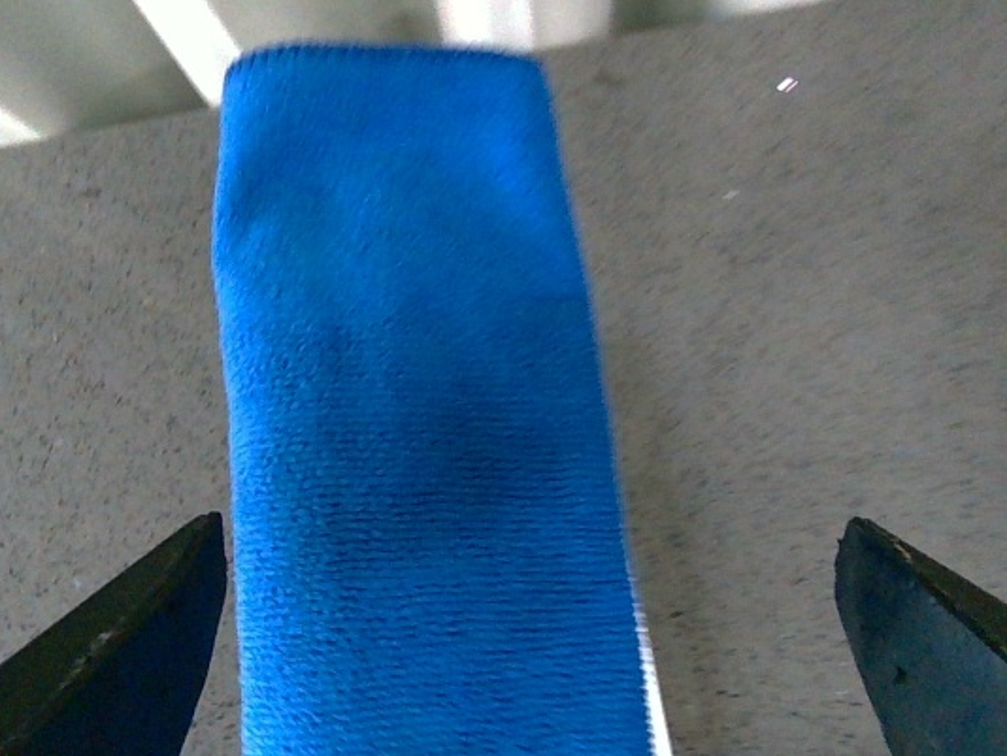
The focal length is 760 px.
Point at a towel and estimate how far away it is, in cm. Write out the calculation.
Location: (421, 455)
Endpoints: (231, 451), (612, 429)
Apparent size = √((612 - 231)² + (451 - 429)²) = 382 px
Physical size ≈ 9.0 cm
Distance = focal length × physical size / apparent size = 760 × 9.0 / 382 = 17.9 cm
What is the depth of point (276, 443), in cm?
17.0
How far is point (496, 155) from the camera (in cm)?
20.2
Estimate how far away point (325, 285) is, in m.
0.182
